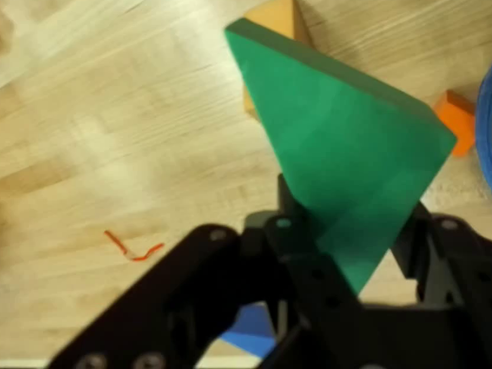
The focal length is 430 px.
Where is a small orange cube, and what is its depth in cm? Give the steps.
Pixel: (454, 108)
Edges: (446, 90), (470, 148)
Span in pixels = √((470 − 446)² + (148 − 90)²) = 63 px
Physical span ≈ 3.7 cm
Depth = focal length × physical span ÷ span in pixels = 430 × 3.7 ÷ 63 = 25.3 cm
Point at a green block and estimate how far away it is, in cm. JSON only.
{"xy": [362, 142], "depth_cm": 12.7}
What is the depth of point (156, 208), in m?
0.395
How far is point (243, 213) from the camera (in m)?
0.360
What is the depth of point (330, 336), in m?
0.075
